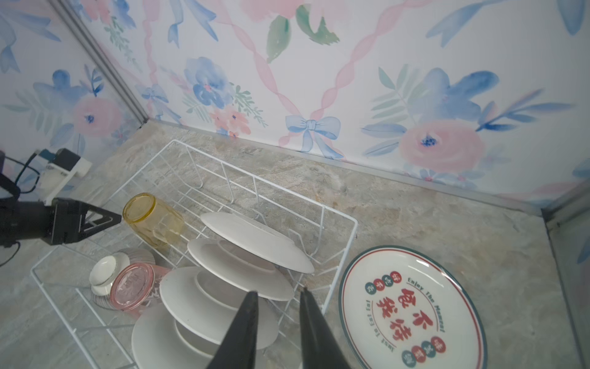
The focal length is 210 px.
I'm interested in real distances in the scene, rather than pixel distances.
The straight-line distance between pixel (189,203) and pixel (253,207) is 0.169 meters.
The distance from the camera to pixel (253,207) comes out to 0.495 meters.
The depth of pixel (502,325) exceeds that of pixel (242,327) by 0.241 meters.
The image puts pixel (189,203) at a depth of 0.529 meters.
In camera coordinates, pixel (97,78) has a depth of 0.677 meters.
